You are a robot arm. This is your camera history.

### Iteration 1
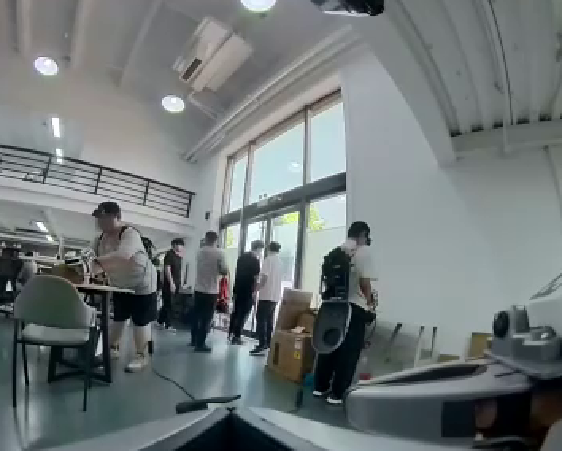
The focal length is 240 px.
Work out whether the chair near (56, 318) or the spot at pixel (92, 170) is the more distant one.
The more distant is the spot at pixel (92, 170).

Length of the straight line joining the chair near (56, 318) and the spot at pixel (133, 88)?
~7.1m

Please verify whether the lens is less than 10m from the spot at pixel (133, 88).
Yes

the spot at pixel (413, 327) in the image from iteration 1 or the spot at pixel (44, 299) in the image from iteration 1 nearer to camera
The spot at pixel (44, 299) in the image from iteration 1, by the look of it.


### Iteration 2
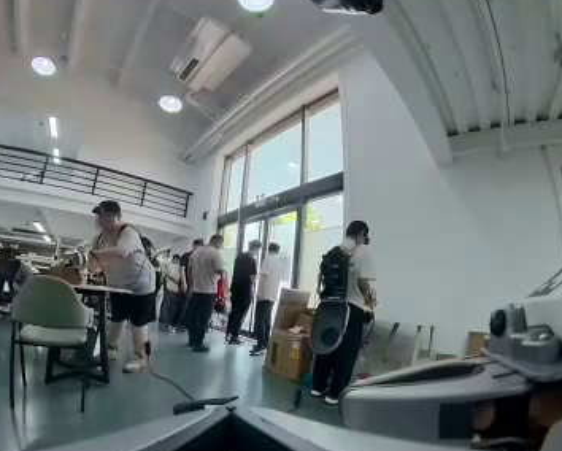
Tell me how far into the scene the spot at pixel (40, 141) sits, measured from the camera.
The camera is 4.9m from the spot at pixel (40, 141).

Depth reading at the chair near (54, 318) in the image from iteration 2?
About 0.8m from the camera.

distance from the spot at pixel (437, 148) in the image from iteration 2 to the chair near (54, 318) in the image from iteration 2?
About 3.3m, straight-line.

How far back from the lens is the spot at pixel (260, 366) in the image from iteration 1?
Approximately 2.5m.

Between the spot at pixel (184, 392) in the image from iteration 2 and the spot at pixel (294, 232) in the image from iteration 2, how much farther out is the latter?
Around 2.9m deeper.

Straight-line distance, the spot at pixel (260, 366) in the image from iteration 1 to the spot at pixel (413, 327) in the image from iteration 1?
Roughly 1.8m.

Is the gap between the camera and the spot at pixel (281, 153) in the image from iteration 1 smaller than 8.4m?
Yes

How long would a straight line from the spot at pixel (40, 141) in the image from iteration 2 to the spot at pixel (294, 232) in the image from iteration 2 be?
7.5m

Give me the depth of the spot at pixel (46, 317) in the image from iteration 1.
The spot at pixel (46, 317) in the image from iteration 1 sits about 0.8m away.

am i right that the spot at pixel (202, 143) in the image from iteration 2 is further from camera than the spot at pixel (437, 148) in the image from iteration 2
Yes

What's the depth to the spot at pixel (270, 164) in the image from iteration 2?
Depth: 5.3m.

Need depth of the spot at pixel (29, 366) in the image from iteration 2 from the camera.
The camera is 1.0m from the spot at pixel (29, 366) in the image from iteration 2.

